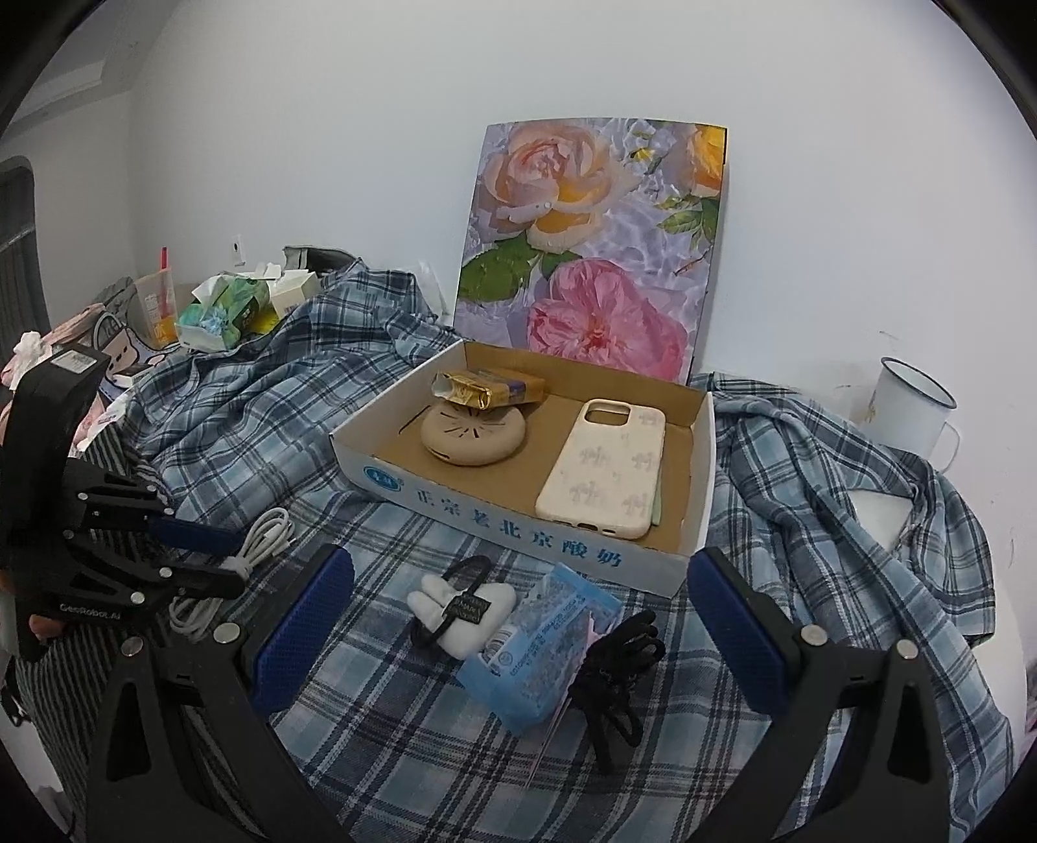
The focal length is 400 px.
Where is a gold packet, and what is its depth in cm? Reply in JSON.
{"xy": [486, 389], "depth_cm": 28.9}
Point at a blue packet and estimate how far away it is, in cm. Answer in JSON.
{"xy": [537, 653], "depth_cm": 14.8}
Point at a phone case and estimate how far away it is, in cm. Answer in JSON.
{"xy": [602, 466], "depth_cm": 26.8}
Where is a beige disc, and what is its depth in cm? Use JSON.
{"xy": [473, 438], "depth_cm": 29.2}
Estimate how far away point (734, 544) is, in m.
0.216
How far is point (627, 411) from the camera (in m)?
0.330
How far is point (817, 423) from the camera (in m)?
0.291
